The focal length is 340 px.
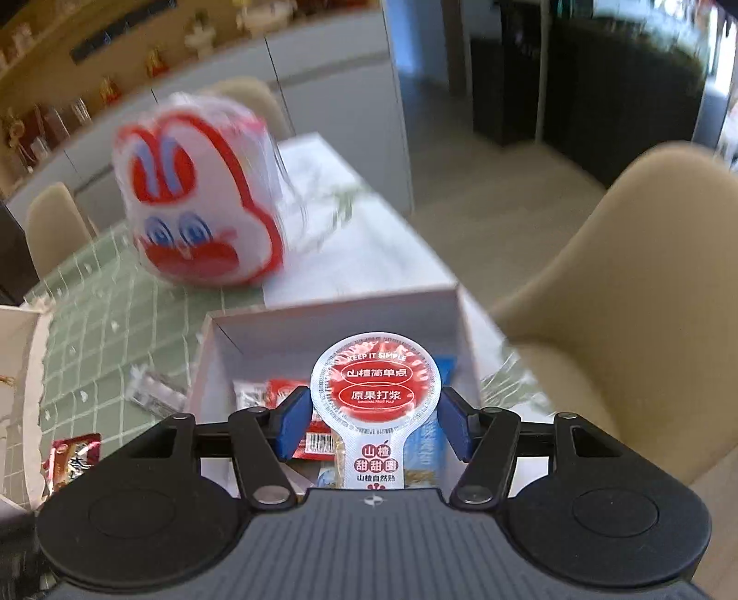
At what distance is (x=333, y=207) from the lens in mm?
408

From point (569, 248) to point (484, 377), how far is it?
0.396m

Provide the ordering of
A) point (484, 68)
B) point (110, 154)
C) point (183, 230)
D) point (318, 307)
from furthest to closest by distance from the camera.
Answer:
point (484, 68) > point (110, 154) > point (183, 230) > point (318, 307)

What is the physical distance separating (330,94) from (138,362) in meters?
1.136

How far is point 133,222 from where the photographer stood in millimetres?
297

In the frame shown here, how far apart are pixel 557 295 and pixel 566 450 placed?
1.836 ft

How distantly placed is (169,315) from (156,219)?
0.406 ft

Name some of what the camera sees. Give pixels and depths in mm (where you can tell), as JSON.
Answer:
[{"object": "round red-and-white hawthorn snack packet", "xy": [374, 393], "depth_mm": 127}, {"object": "open white box", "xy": [323, 333], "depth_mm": 257}, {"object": "red wrapper", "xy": [288, 390]}, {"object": "green checked tablecloth", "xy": [116, 333], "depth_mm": 356}, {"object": "rabbit-faced red-and-white tin", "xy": [199, 203], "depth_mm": 270}]

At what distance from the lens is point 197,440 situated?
7.6cm

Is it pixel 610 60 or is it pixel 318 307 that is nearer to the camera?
pixel 318 307

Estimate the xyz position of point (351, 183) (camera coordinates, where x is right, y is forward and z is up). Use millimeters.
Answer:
(-28, 429, 167)

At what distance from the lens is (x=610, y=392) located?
0.486m

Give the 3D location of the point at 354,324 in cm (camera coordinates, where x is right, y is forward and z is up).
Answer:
(-1.4, 25.1, -0.9)

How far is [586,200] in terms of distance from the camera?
1516 millimetres

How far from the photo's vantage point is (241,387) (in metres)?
0.268

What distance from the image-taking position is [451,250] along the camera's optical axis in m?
1.435

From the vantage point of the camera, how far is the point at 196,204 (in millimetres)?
270

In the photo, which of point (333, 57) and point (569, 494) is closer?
point (569, 494)
